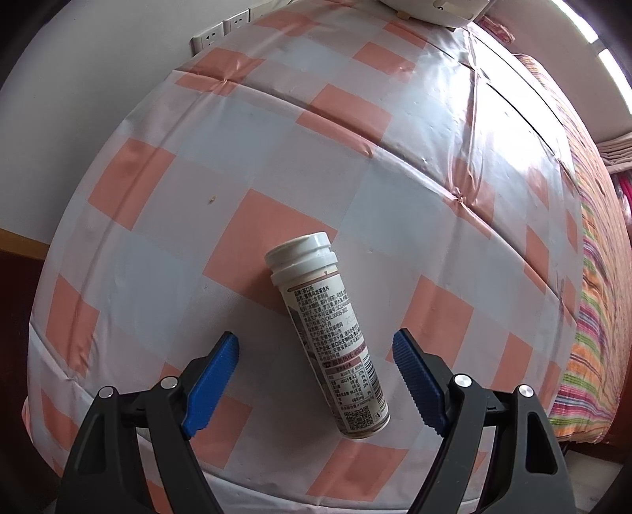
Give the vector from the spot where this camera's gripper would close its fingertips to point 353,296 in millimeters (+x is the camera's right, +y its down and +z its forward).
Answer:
(20, -20, -1)

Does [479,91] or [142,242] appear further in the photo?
[479,91]

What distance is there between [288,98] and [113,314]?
182mm

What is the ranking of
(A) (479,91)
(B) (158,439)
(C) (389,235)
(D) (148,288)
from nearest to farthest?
(B) (158,439), (D) (148,288), (C) (389,235), (A) (479,91)

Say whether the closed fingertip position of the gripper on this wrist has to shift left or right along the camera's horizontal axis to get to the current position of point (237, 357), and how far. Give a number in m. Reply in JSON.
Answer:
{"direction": "left", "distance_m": 0.040}

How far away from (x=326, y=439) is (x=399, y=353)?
6.9 cm

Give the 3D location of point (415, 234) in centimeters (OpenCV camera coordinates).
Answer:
(6.2, -2.1, 14.1)

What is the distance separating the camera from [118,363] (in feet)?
0.334

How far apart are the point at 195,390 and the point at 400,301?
0.114 metres

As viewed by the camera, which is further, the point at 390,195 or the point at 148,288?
the point at 390,195

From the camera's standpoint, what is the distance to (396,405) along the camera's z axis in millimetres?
127

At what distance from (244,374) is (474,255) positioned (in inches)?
6.67

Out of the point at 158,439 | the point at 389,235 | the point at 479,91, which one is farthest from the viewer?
the point at 479,91

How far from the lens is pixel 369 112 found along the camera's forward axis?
0.148m

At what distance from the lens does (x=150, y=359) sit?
107 millimetres

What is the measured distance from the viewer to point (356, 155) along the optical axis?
0.141 metres

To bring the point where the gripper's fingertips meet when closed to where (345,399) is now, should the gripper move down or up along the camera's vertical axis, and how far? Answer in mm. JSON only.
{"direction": "down", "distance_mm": 25}

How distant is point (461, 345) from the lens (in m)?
0.139

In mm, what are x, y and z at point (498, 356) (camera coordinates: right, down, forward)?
(147, 70, 144)

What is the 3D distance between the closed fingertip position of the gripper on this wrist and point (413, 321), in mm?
59

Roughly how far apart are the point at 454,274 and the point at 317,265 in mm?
103

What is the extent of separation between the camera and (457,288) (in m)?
0.143

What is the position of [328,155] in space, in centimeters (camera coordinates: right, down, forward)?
(0.8, -6.9, 13.8)

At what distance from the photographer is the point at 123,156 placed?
0.376 feet

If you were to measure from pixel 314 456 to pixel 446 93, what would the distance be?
1.060ft

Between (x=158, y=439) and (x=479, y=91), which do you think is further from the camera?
(x=479, y=91)

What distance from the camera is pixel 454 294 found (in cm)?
14.2
